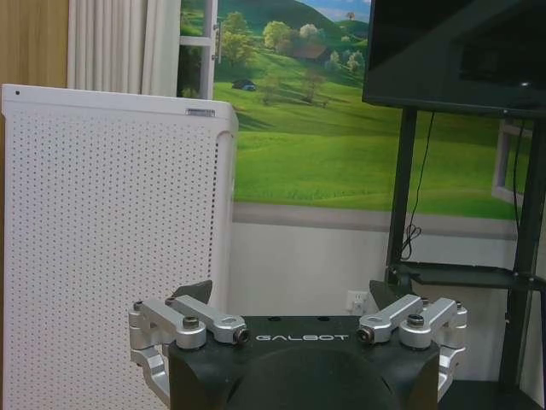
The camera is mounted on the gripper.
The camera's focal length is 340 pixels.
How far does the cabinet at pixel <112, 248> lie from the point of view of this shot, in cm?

85.9

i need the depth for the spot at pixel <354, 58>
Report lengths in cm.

132.6

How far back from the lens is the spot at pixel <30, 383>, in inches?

35.2

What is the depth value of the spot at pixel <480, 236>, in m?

1.399

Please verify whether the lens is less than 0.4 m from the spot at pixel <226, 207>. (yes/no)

No

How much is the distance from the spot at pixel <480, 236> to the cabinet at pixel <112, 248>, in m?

1.393

